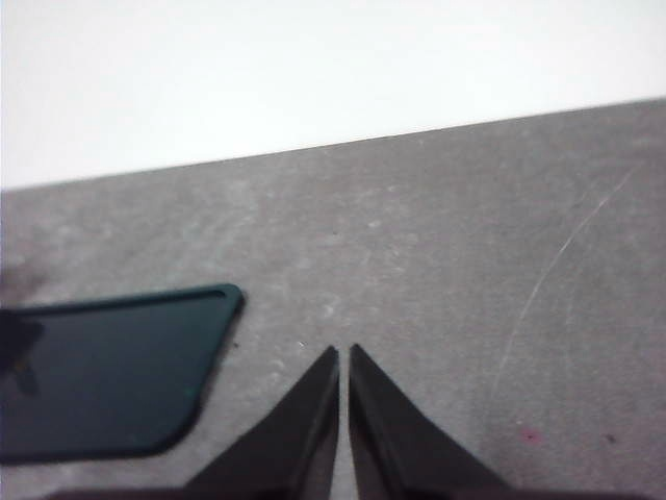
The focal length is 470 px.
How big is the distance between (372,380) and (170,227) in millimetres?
506

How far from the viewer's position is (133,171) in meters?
0.767

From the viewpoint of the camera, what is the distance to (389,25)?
2.042 ft

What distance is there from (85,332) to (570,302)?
376 mm

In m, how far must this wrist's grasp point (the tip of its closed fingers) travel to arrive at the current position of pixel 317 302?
0.252

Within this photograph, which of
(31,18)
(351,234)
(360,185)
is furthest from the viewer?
(31,18)

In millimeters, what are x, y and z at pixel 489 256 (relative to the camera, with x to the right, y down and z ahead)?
(122, 7, 386)

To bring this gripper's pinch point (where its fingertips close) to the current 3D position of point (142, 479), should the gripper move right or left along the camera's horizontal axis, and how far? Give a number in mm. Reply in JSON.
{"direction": "left", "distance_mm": 111}

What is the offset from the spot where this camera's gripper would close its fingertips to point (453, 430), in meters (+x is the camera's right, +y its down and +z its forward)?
(0.059, 0.068, 0.129)

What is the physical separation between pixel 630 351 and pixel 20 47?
0.832m

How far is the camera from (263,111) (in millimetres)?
696

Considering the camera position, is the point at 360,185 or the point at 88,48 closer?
the point at 360,185

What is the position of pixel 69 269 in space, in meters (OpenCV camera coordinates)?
(-0.294, 0.022, 0.510)

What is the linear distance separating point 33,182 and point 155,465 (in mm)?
708

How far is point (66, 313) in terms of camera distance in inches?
16.72

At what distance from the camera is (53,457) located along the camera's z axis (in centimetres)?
28.1

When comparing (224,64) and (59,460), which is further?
(224,64)

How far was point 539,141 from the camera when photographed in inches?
22.85

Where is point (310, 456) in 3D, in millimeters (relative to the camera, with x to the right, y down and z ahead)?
(-5, 34, 77)

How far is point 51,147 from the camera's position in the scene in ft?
2.485

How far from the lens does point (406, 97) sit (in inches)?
26.24

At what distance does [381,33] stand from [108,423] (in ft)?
1.816

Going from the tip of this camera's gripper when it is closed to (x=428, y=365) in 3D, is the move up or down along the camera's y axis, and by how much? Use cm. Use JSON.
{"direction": "down", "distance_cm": 4.4}

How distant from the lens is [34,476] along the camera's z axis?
275 mm

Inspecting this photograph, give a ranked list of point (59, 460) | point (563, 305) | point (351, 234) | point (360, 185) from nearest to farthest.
point (59, 460), point (563, 305), point (351, 234), point (360, 185)

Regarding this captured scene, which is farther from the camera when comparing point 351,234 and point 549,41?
point 549,41

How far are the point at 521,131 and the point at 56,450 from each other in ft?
1.947
